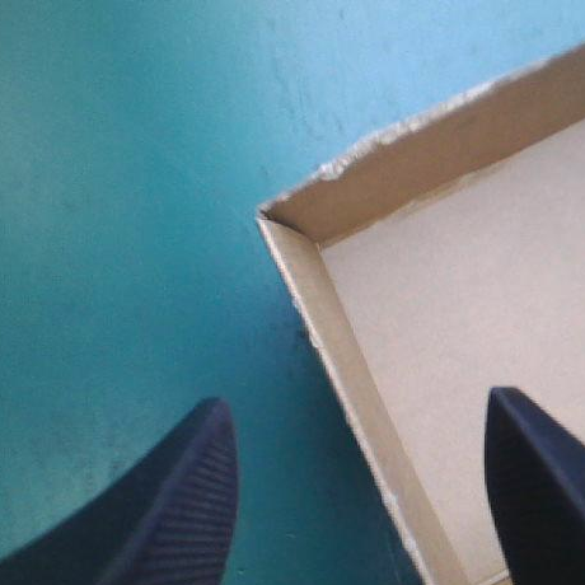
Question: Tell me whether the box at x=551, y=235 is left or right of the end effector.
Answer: right

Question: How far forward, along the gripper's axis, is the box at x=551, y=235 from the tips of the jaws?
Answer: about 193 millimeters

